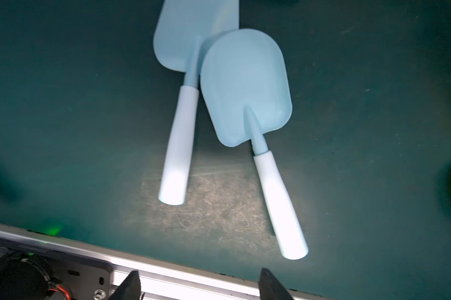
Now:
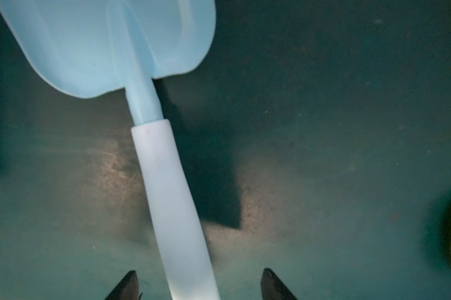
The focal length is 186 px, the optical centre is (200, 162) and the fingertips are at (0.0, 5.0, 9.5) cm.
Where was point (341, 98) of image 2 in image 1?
[356, 126]
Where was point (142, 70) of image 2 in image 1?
[259, 131]
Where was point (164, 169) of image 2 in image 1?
[271, 174]
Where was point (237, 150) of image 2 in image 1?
[304, 160]
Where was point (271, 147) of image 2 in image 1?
[322, 156]
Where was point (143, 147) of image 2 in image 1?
[260, 165]
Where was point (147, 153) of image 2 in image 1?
[263, 167]
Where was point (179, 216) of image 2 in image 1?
[281, 199]
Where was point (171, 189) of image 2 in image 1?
[275, 183]
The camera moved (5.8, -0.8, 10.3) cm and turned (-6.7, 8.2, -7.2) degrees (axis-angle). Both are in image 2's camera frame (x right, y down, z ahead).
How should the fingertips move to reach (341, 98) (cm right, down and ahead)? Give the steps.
In image 1: (356, 126)
Lens distortion: small
With the camera's turn undone = (356, 126) rotated by (6.7, -8.2, 7.2) degrees = (322, 125)
Shift in y = 125 − 98 = 27 px
Pixels from centre = 125 − 162 = -37 px
Depth = (focal length × move down − pixels from centre × move ahead) / shift = (186 × (-0.8) − (-37) × 10.3) / 27 = (-148.8 − (-381.1)) / 27 = 232.3 / 27 = 8.6 cm
Right of the camera ≈ 6.5 cm
Down from the camera ≈ -2.8 cm
Offset = (right, down, depth) − fingertips = (6.5, -2.8, 8.6) − (0.0, 5.0, 9.5) = (6.5, -7.8, -0.9) cm
Is that point where the fingertips would close? no
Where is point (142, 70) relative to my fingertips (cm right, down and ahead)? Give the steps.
In image 1: (259, 131)
Lens distortion: small
With the camera's turn undone = (259, 131) rotated by (6.7, -8.2, 7.2) degrees = (237, 116)
Shift in x = 237 − 142 = 95 px
Pixels from centre = 237 − 200 = 37 px
Depth = (focal length × move right − pixels from centre × move ahead) / shift = (186 × 5.8 − 37 × 10.3) / 95 = (1078.8 − 381.1) / 95 = 697.7 / 95 = 7.3 cm
Right of the camera ≈ -2.3 cm
Down from the camera ≈ -3.4 cm
Offset = (right, down, depth) − fingertips = (-2.3, -3.4, 7.3) − (0.0, 5.0, 9.5) = (-2.3, -8.4, -2.2) cm
Is that point where the fingertips would close? no
